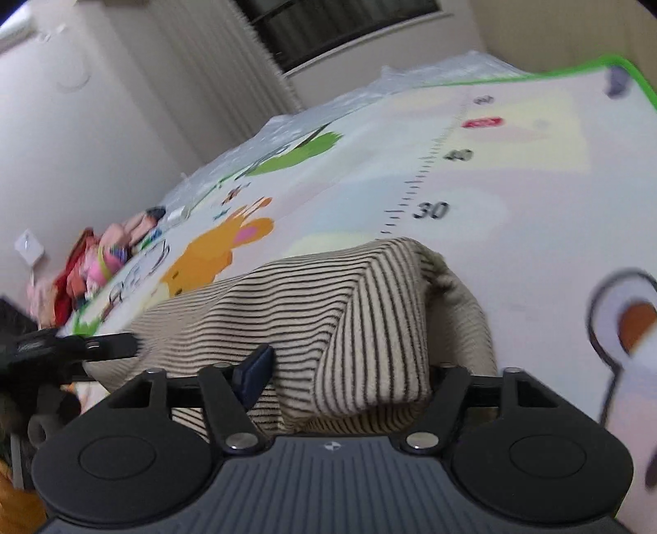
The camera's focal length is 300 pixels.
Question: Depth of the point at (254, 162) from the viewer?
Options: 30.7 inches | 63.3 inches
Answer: 30.7 inches

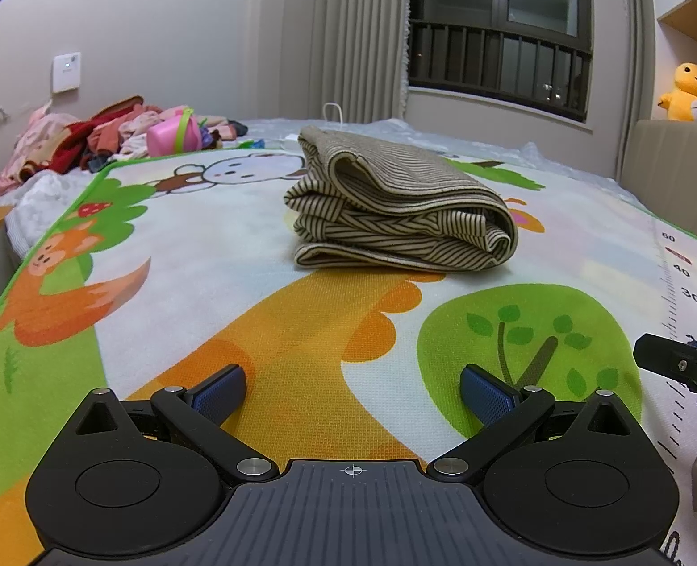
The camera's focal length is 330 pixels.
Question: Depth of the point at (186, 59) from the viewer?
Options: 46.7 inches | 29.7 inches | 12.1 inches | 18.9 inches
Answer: 46.7 inches

